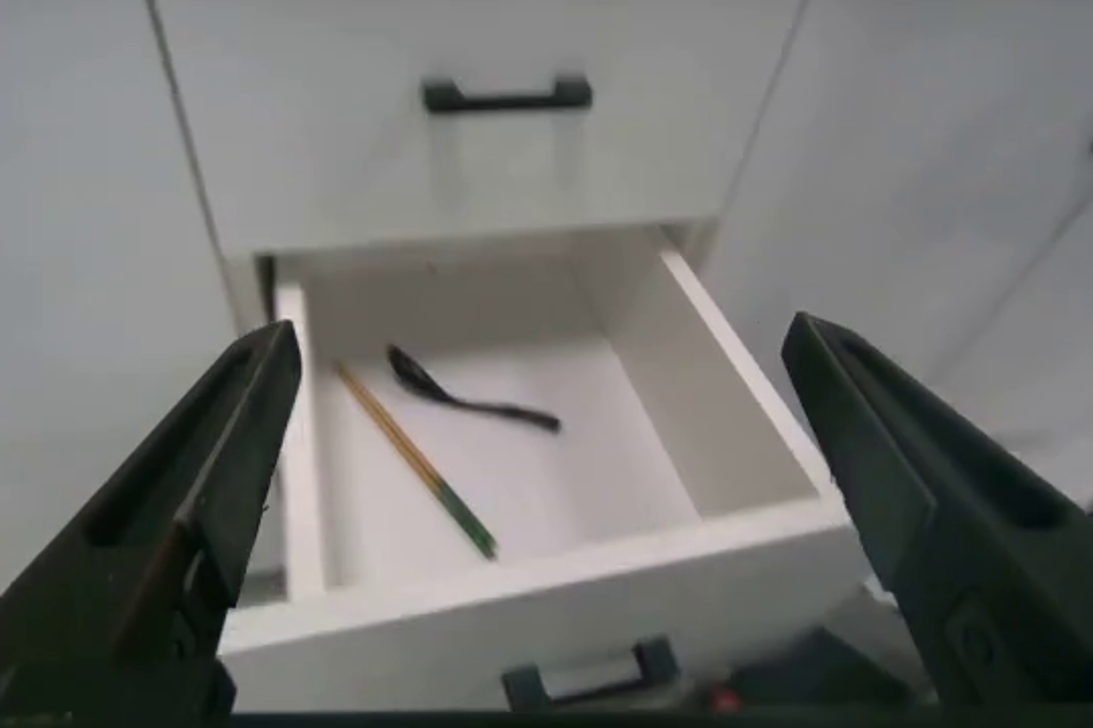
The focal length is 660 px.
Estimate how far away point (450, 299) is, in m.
0.624
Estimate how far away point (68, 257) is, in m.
0.417
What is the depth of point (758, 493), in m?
0.456
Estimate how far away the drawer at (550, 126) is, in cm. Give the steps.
Physical size: about 38.9 cm
Opposite edges: (190, 126), (752, 126)
Size in the image = 752 - 190 = 562 px
Depth = focal length * physical size / size in the image = 660 * 38.9 / 562 = 45.7 cm
